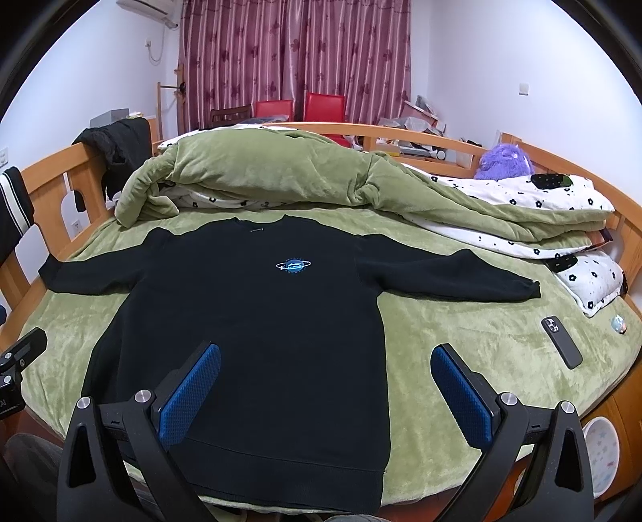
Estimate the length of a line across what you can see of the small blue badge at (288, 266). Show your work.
True span ≈ 6.9 cm
Edges: (276, 266), (308, 266)
Span in pixels = 308 - 276 = 32 px
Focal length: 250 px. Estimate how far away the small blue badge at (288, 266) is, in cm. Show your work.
Distance = focal length * true span / span in pixels = 250 * 6.9 / 32 = 53.9 cm
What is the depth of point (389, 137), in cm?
103.5
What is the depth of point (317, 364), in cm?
33.6
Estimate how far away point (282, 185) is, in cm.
71.2
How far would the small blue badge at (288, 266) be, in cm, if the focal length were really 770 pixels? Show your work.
Distance = focal length * true span / span in pixels = 770 * 6.9 / 32 = 166.0 cm
